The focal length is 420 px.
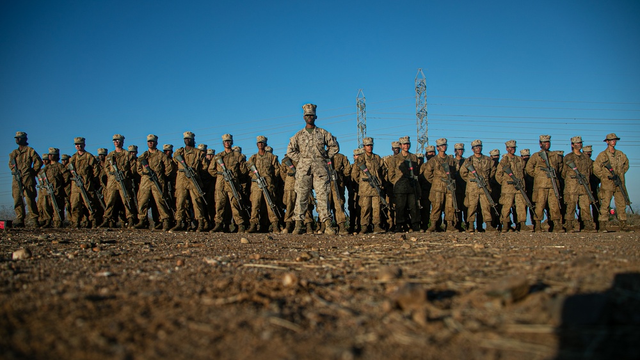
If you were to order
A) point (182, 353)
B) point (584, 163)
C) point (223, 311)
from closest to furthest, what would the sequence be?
point (182, 353)
point (223, 311)
point (584, 163)

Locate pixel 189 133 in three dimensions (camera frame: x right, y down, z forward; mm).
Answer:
(-3690, -1299, 11773)

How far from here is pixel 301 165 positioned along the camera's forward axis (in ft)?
28.0

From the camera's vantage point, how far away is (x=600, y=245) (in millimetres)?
5379

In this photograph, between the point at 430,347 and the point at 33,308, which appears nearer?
the point at 430,347

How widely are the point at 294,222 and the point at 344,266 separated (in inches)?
296

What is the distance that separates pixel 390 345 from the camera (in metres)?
1.81

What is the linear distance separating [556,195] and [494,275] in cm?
907

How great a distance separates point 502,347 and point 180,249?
4.39 metres

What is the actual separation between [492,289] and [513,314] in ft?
0.80

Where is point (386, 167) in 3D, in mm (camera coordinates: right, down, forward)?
(1889, -343, 11797)

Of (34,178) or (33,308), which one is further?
(34,178)

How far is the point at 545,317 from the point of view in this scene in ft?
6.66

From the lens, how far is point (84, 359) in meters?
1.68

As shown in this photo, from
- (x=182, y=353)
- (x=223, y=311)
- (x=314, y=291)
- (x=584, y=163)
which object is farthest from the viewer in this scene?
(x=584, y=163)

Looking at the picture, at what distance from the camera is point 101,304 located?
243 cm

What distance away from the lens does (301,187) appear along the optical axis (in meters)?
8.48

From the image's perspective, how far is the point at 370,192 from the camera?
34.7 feet

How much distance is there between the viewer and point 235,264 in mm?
3939

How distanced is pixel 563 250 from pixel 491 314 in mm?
3035

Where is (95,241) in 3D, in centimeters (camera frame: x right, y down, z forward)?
(-339, 93, 630)

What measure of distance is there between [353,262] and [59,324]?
2.54m

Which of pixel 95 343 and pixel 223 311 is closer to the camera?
pixel 95 343
